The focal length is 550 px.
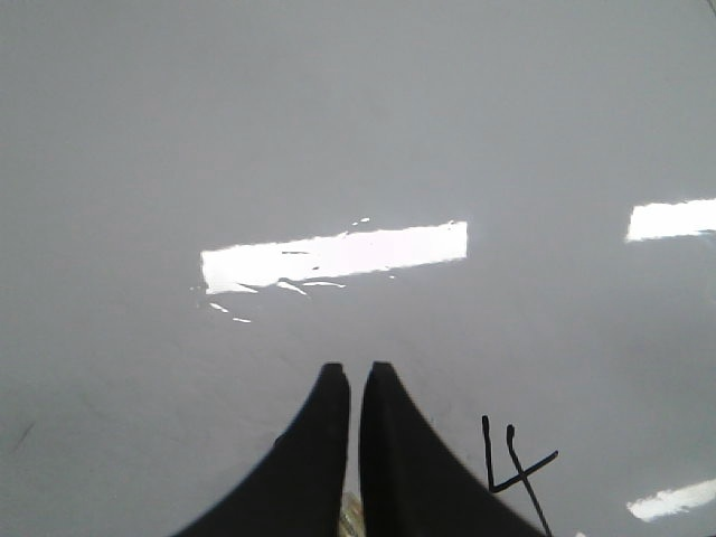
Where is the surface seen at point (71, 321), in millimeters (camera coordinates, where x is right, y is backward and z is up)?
(-157, -304, -41)

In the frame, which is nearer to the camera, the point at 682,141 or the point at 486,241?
the point at 486,241

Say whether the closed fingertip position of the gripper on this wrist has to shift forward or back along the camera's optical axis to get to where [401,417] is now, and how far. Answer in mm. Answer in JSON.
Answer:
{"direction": "back", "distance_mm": 27}

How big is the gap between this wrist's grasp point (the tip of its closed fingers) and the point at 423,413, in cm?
23.5

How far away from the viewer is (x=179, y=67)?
0.379 meters

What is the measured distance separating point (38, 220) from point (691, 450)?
1.454 feet

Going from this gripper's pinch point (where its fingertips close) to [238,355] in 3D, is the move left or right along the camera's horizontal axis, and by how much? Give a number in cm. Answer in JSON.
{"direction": "left", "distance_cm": 6.9}

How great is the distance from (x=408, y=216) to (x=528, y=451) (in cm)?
16.9

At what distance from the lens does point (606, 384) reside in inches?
14.96

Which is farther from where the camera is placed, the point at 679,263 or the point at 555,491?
the point at 679,263

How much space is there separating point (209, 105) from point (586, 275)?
0.294 meters

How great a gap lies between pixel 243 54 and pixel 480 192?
0.651ft

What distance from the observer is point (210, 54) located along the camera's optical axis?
389 mm

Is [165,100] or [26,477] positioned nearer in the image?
[26,477]

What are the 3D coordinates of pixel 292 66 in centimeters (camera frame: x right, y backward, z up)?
(-4.8, -40.4, 13.1)

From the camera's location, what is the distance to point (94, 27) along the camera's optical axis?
14.69 inches

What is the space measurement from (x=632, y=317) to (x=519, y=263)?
0.094 meters

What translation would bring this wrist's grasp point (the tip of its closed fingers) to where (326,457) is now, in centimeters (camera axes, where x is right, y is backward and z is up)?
(-0.4, 3.8, 0.3)

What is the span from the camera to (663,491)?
36.3 cm

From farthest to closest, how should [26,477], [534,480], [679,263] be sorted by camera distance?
[679,263]
[534,480]
[26,477]

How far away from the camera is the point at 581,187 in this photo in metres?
0.436

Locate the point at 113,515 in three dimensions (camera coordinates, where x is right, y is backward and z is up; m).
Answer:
(-0.121, -0.276, -0.133)

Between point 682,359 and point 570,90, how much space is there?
9.13 inches

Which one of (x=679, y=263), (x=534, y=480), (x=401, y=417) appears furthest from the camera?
(x=679, y=263)

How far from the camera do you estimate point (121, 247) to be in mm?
325

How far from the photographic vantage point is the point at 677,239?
1.455 feet

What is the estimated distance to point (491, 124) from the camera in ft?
1.422
